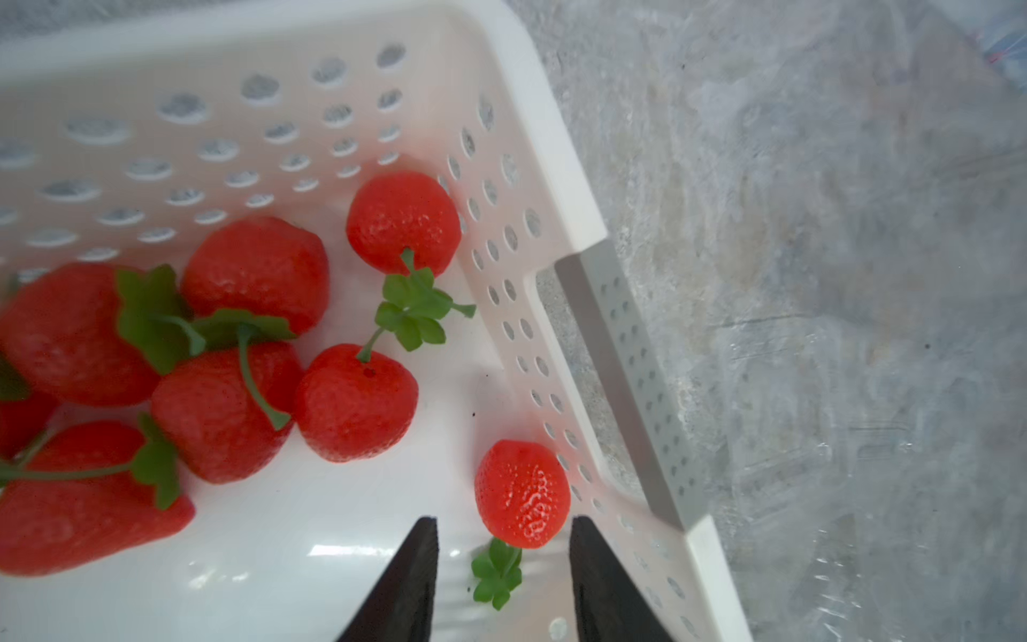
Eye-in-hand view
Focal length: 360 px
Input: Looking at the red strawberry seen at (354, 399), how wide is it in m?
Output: About 0.036m
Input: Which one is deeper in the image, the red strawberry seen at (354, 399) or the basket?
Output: The red strawberry
